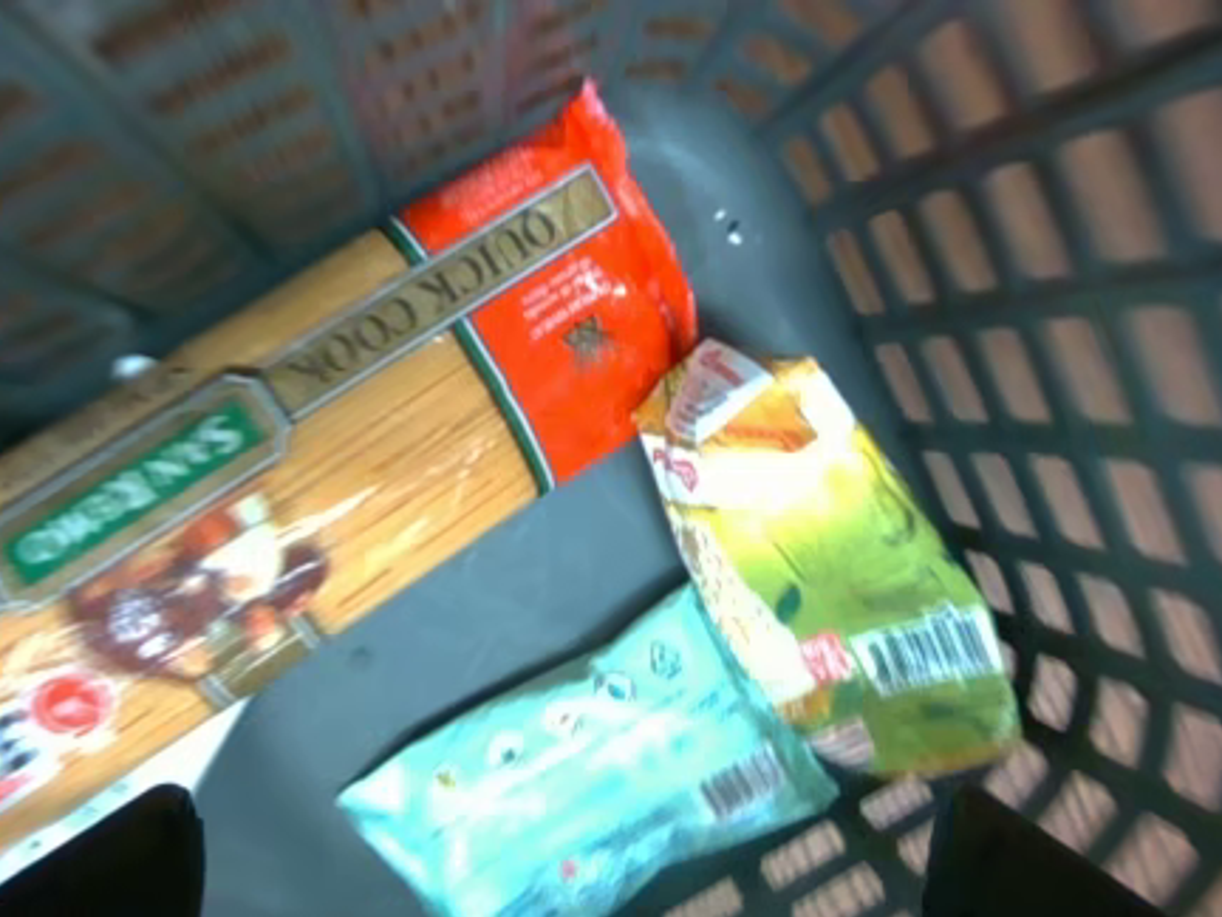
The side of the image the teal packet at (612, 774) must move toward to reach the pasta packet at (844, 607) is the right.
The pasta packet at (844, 607) is the target; the vertical direction the teal packet at (612, 774) needs to travel in the image is up.
